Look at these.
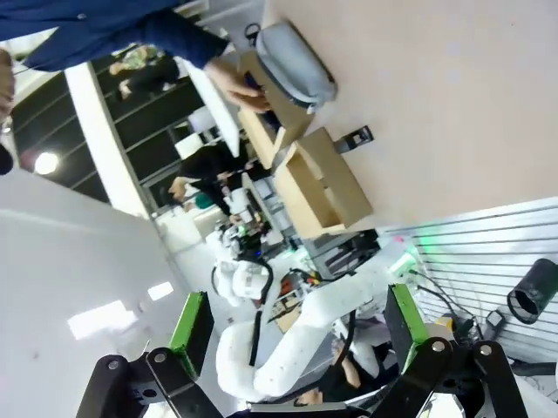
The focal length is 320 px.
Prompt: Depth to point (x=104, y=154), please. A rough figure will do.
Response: Roughly 5.5m.

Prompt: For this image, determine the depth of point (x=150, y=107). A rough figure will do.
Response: It's roughly 6.0m from the lens.

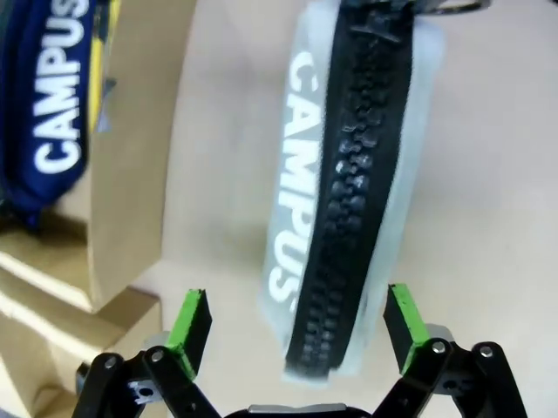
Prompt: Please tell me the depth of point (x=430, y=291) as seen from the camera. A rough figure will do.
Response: Estimated at 0.2m.

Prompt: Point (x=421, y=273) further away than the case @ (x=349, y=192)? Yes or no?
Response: Yes.

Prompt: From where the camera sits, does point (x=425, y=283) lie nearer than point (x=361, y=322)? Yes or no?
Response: No.

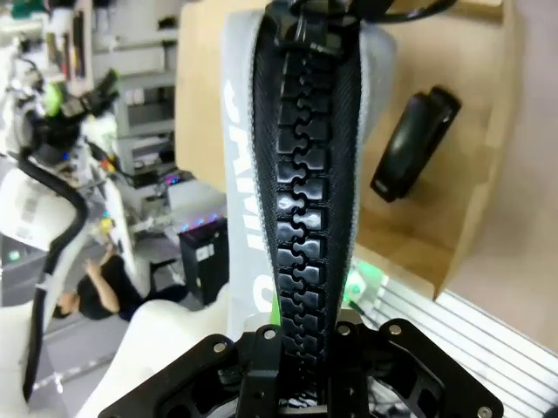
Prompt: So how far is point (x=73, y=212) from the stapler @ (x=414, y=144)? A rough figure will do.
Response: 0.5m

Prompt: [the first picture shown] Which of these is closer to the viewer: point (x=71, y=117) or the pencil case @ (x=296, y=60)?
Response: The pencil case @ (x=296, y=60) sits closer.

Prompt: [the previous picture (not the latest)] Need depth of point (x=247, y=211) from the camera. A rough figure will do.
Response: Its depth is about 0.2m.

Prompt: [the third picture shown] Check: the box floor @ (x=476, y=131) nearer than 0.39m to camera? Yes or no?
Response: Yes.

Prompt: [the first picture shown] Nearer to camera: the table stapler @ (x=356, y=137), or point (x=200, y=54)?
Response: The table stapler @ (x=356, y=137), I think.

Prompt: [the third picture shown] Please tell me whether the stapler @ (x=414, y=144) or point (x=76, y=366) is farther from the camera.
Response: Point (x=76, y=366).

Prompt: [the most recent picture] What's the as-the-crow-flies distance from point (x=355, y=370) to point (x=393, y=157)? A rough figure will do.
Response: The distance is about 0.2m.

